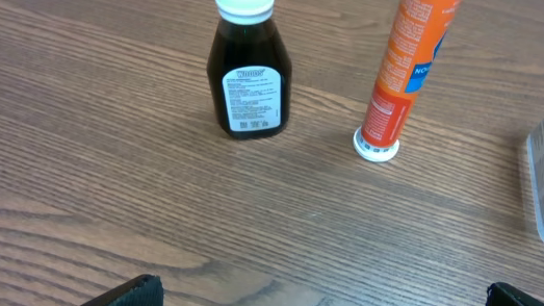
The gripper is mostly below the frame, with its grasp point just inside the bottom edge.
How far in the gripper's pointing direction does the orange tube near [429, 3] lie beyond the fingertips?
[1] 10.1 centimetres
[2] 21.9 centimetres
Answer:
1
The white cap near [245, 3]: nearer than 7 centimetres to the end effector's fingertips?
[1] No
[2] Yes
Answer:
1
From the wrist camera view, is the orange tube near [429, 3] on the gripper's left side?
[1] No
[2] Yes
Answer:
1
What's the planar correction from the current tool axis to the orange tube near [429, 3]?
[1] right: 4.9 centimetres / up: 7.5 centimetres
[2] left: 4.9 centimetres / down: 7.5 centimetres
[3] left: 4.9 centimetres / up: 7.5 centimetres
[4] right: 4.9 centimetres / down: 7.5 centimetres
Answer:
1
